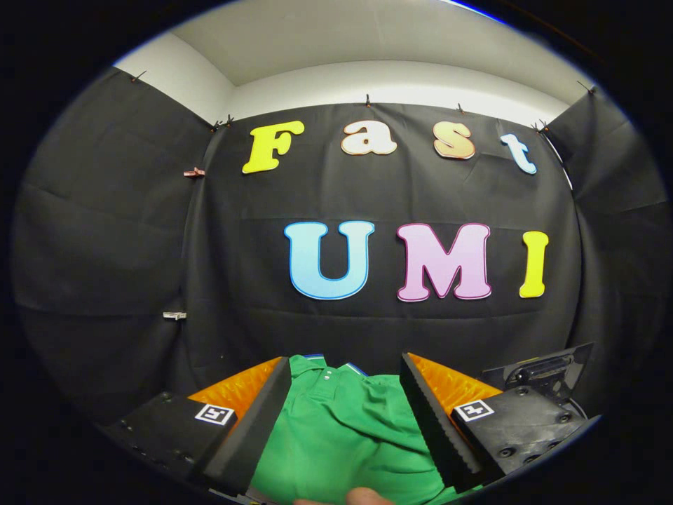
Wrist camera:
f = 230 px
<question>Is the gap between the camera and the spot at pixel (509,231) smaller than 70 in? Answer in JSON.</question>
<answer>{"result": true}</answer>
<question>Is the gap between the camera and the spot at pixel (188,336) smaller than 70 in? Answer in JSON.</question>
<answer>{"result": true}</answer>
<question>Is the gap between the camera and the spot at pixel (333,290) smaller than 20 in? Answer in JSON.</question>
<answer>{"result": false}</answer>
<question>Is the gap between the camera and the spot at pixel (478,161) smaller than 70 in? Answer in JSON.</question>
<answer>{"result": true}</answer>
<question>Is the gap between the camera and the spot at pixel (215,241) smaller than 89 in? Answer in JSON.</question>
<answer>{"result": true}</answer>
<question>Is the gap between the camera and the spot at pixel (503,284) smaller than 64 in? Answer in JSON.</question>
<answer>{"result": true}</answer>
